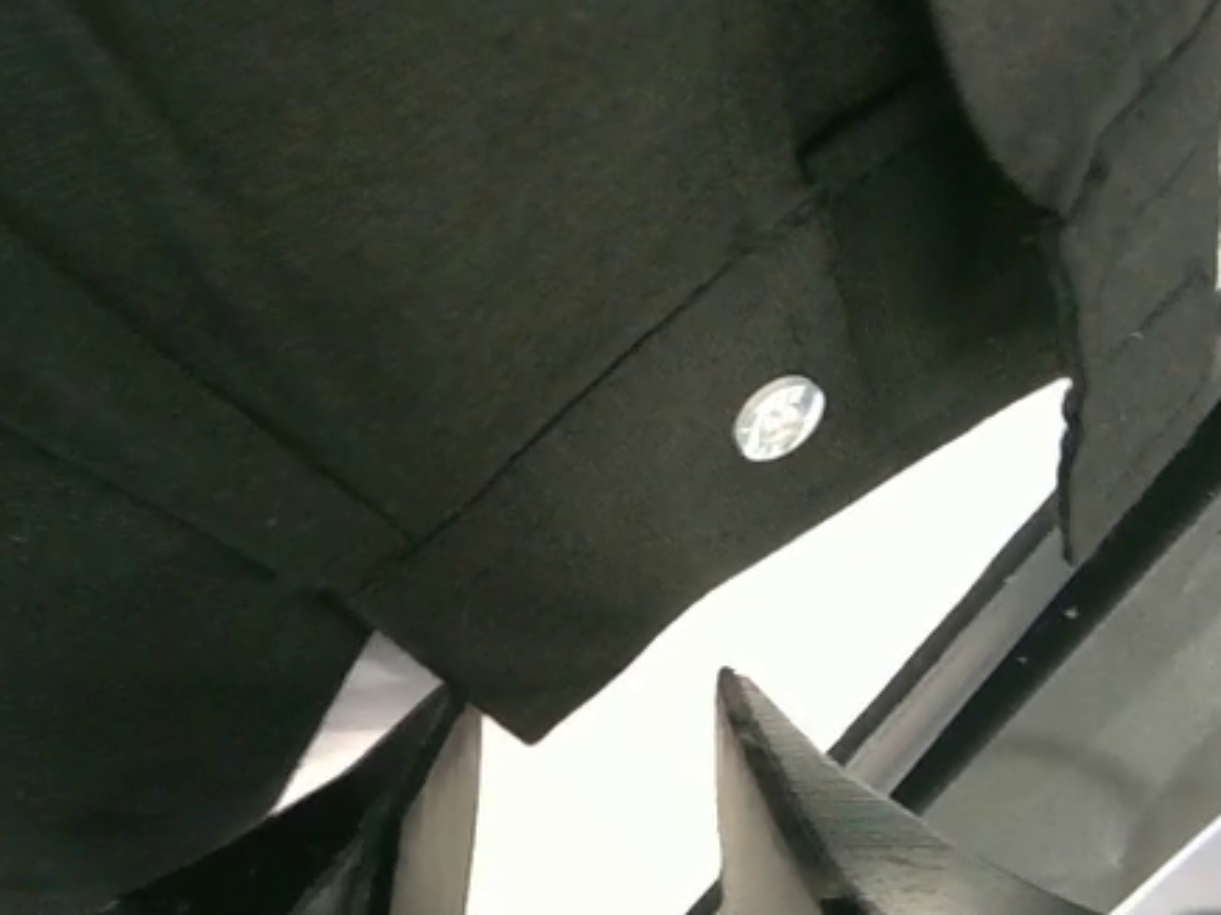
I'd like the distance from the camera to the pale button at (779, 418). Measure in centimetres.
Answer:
13.1 cm.
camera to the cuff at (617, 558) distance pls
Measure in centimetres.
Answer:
About 13.3 cm from the camera.
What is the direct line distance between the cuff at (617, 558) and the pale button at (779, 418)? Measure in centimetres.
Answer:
Around 2.6 cm, point to point.
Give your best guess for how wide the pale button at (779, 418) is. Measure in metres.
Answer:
My estimate is 0.012 m.
